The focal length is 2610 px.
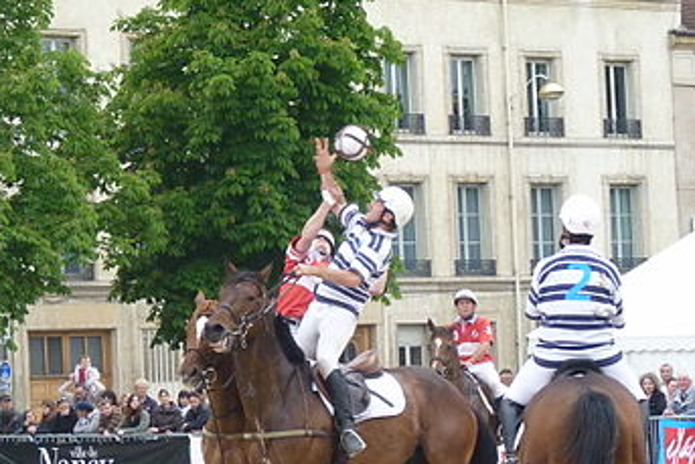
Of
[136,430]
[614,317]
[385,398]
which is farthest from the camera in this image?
[136,430]

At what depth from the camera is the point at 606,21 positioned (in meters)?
75.1

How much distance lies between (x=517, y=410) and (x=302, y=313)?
4.21 m

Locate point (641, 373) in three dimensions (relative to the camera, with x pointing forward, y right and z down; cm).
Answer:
(4347, 489, 236)

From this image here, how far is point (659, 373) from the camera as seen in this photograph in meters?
40.9

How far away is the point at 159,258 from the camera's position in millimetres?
55579

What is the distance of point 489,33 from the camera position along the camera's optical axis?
73.1 metres

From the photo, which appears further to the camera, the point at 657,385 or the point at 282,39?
the point at 282,39

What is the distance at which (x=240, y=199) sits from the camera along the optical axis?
55154 mm

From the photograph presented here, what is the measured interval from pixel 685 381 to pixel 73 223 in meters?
16.0

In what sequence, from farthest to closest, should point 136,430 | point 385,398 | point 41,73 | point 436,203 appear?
point 436,203 > point 41,73 > point 136,430 > point 385,398

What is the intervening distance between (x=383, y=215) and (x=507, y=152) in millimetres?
56598

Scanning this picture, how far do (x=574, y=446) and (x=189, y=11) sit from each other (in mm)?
42580

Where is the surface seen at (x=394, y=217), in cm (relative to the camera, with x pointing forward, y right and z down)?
(1704, 30, -9)

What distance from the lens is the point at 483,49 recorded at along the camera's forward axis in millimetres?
72996

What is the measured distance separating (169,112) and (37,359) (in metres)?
11.4

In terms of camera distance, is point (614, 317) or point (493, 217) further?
point (493, 217)

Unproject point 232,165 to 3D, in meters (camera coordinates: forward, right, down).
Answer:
(55.08, -2.44, -1.41)

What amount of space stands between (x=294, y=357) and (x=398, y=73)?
179 feet

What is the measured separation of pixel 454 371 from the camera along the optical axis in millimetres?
22288

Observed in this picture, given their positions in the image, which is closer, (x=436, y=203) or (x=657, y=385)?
(x=657, y=385)

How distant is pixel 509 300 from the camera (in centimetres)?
7257

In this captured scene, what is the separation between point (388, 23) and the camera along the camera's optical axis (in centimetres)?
7072
